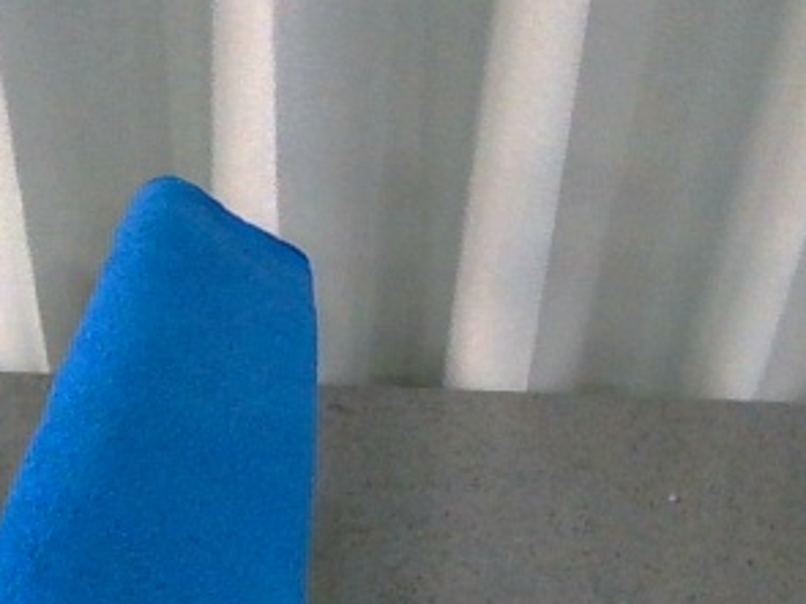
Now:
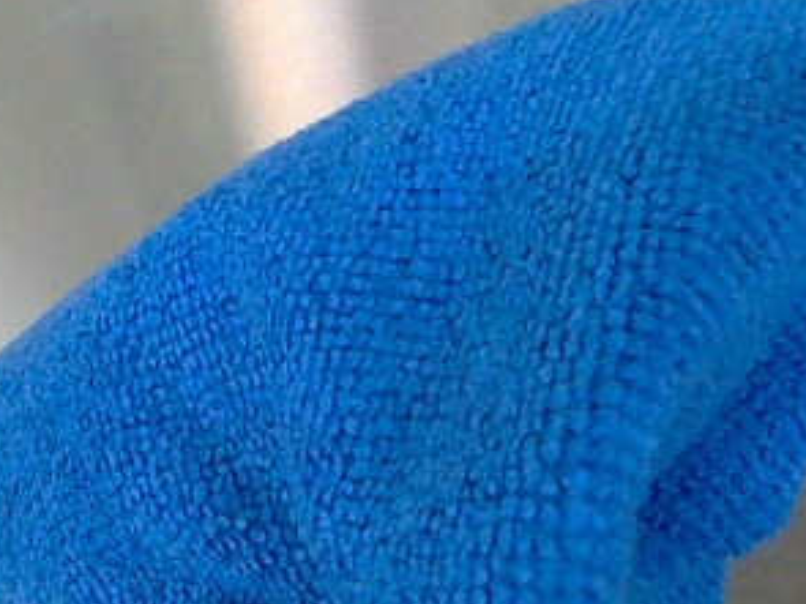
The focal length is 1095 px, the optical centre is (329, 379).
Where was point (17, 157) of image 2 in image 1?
[336, 10]
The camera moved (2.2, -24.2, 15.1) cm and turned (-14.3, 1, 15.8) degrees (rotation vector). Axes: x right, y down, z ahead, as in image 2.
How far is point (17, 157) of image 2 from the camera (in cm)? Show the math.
Same point in image 1: (336, 10)
Lens distortion: small
Without the rotation = (336, 10) rotated by (14.3, -1, -15.8) degrees = (162, -310)
Parallax in y = -310 − 157 = -467 px
Pixels from centre = -310 − 379 = -689 px
Depth = (focal length × move down − pixels from centre × move ahead) / parallax = (1095 × (-24.2) − (-689) × 15.1) / (-467) = (-26499 − (-10403.9)) / (-467) = -16095.1 / (-467) = 34.5 cm
